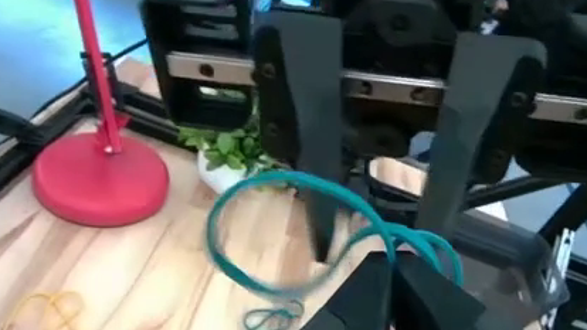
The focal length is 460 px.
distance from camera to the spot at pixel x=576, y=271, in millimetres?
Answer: 754 millimetres
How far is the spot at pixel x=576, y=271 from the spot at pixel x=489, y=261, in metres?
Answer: 0.201 metres
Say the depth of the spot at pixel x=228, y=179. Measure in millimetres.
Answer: 611 millimetres
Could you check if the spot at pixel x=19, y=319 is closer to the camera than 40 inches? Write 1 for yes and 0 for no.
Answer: 1
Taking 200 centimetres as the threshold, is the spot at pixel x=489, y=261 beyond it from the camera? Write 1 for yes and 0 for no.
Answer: 0
